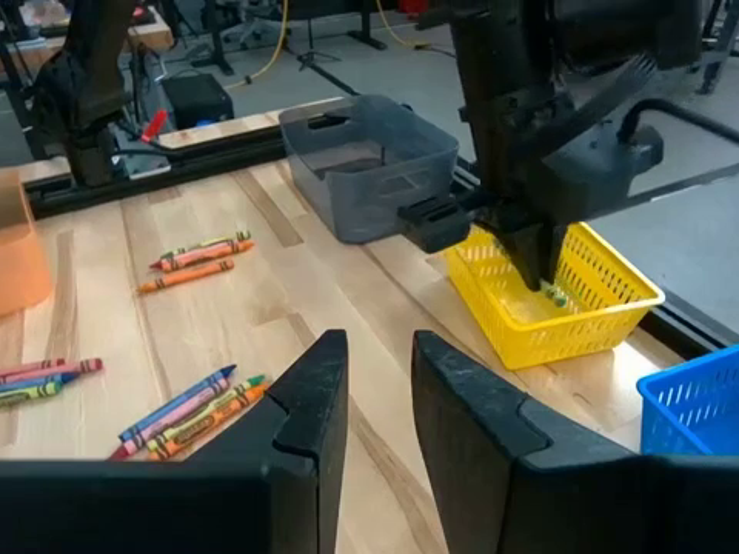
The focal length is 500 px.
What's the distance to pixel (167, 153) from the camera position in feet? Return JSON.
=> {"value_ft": 2.1}
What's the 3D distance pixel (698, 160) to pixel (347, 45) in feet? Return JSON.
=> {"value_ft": 9.4}
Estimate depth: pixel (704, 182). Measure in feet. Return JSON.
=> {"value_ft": 7.5}
